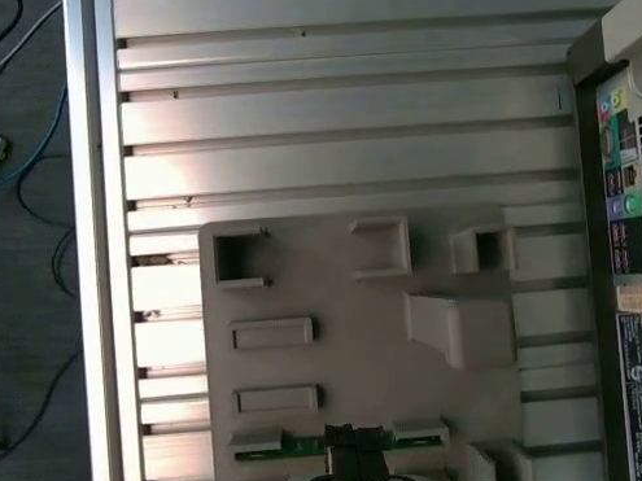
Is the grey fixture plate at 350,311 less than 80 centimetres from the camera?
Yep
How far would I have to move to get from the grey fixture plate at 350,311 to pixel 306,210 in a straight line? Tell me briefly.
Roughly 8 centimetres in a straight line.
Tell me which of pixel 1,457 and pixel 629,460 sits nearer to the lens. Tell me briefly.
It's pixel 629,460.
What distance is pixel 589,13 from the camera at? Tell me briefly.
It's 38 centimetres away.
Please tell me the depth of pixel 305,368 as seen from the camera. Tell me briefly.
Roughly 35 centimetres.
